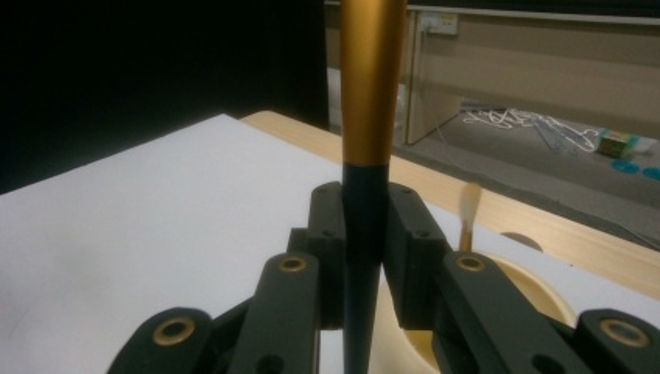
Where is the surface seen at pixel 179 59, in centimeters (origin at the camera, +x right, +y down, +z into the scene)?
(-41.8, -35.4, 94.0)

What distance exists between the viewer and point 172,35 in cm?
90.3

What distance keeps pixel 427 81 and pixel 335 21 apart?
617mm

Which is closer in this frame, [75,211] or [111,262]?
[111,262]

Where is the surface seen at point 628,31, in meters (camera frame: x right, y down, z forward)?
(1.005, -0.521, 1.134)

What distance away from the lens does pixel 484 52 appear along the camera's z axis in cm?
143.2

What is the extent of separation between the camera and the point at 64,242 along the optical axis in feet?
1.23

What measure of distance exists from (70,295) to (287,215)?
21.8cm

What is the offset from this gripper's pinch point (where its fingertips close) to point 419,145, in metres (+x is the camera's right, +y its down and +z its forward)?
(0.506, -0.242, 1.823)

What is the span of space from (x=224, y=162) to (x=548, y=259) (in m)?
0.42

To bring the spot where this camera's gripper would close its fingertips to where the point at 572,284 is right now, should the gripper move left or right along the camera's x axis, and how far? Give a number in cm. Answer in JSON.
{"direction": "right", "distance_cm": 20.3}

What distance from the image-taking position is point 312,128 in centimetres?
63.3

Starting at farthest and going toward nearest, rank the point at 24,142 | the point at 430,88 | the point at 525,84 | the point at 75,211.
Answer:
the point at 430,88 → the point at 525,84 → the point at 24,142 → the point at 75,211

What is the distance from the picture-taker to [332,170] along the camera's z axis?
0.47 meters

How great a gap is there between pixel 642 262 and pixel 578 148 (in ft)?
6.06

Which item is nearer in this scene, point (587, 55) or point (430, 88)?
point (587, 55)

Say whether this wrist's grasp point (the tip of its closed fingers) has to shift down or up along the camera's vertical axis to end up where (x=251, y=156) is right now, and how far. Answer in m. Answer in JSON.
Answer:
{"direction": "up", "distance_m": 0.052}

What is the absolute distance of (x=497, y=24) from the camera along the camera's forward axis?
135.1cm

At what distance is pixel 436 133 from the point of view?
80.39 inches

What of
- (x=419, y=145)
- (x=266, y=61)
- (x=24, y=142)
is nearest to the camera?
(x=24, y=142)

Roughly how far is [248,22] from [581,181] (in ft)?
5.33

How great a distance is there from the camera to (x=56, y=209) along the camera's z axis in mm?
425

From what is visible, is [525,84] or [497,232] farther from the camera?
[525,84]

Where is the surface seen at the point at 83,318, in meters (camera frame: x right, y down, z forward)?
(-0.213, 0.114, 0.290)

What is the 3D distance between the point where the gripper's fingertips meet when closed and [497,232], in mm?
291

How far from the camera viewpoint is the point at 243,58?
1125 mm

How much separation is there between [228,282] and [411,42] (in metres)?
1.57
